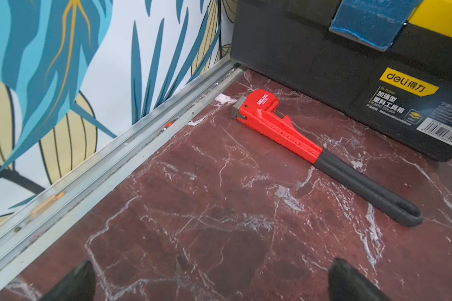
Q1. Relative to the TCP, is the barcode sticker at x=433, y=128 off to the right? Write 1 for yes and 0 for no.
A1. 1

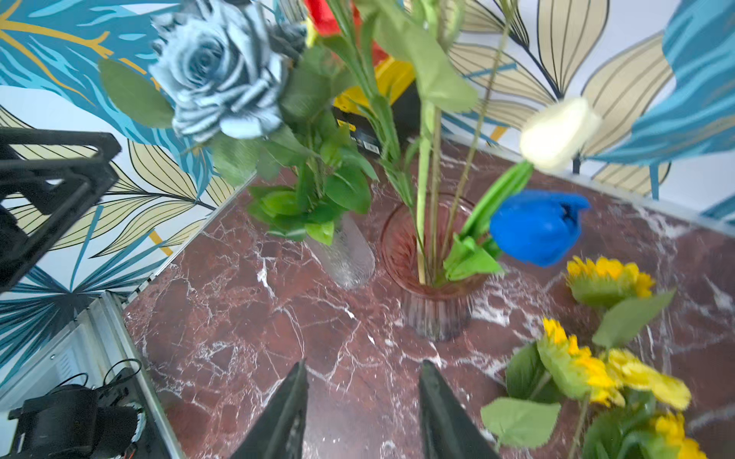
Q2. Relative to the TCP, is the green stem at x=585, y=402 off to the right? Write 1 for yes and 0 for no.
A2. 1

